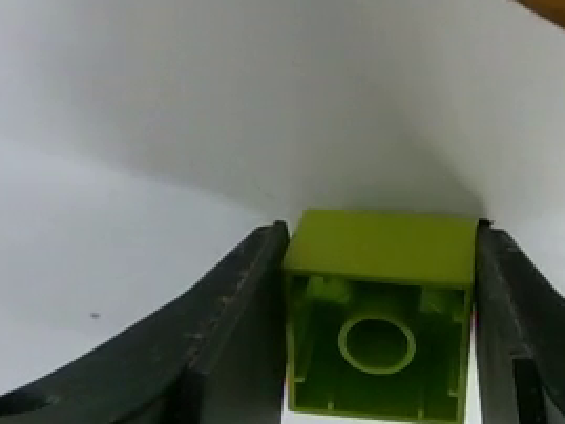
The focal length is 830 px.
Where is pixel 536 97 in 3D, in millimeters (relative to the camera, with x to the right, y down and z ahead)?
(43, -19, 133)

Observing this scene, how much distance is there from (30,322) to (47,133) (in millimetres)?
50

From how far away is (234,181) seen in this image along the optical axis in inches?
6.21

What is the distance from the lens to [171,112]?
6.01 inches

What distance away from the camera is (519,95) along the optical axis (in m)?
0.13

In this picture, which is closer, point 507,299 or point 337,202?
point 507,299

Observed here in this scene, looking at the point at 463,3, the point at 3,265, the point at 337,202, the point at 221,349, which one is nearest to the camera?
the point at 221,349

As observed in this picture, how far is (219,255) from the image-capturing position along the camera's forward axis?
16.9 cm

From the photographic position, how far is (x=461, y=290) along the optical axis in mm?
138

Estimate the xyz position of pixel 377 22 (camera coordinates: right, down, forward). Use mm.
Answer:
(15, -31, 133)

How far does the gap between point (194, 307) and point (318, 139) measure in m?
0.05

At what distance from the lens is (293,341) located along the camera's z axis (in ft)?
0.46

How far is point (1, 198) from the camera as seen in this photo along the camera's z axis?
6.84 inches

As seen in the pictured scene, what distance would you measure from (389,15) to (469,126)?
24 millimetres

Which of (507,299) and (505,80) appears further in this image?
(505,80)

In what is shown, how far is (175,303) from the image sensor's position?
0.11m

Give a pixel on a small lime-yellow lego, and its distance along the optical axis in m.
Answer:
(381,315), 0.137 m
